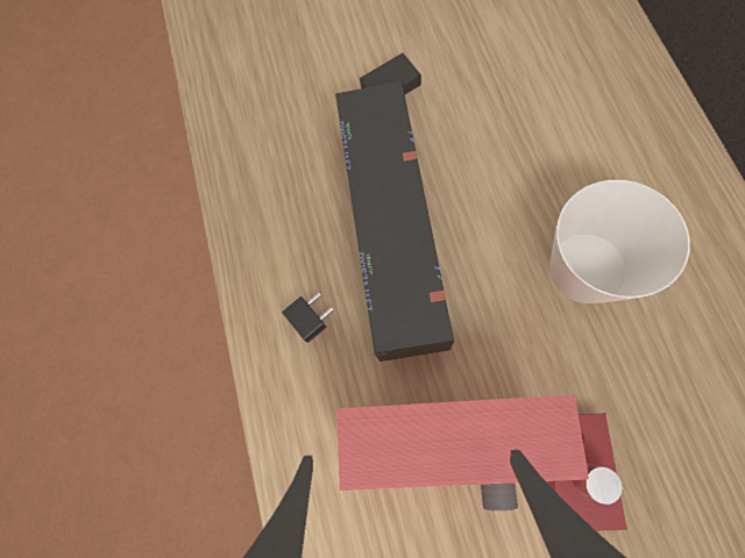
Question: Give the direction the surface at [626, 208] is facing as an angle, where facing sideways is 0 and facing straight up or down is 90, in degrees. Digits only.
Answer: 11

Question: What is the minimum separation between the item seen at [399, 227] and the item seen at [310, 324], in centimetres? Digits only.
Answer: 3.5

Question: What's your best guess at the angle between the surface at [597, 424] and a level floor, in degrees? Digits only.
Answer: 0

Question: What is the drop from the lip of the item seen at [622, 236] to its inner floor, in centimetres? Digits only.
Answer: 7.7

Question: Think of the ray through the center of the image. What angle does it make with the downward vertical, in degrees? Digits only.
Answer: 17

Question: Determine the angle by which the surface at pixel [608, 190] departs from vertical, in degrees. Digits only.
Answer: 10

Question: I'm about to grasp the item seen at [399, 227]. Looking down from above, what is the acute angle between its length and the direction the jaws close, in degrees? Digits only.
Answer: 83

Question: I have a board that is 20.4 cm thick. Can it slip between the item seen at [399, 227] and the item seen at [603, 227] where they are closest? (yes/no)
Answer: no

